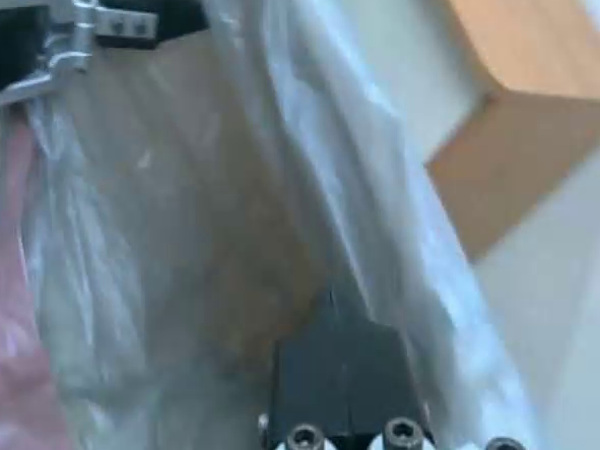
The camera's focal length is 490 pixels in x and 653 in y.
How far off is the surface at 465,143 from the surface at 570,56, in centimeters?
17.5 cm
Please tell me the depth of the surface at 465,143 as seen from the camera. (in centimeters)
49.3 cm
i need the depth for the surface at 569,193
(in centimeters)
71.4 cm
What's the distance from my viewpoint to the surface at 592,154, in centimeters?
68.6 cm
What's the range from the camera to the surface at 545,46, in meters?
0.530 m
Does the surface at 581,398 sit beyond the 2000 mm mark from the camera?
No
